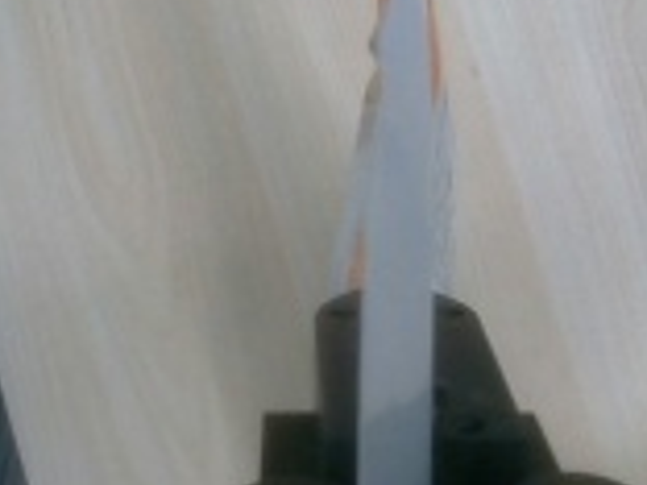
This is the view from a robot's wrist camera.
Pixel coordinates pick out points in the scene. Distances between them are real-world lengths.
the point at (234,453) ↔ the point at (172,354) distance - 4.0 cm
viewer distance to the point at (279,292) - 30.9 cm
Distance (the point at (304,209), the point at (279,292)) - 3.0 cm
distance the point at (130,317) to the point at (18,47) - 10.5 cm
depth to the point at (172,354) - 31.0 cm
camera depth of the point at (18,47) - 32.4 cm
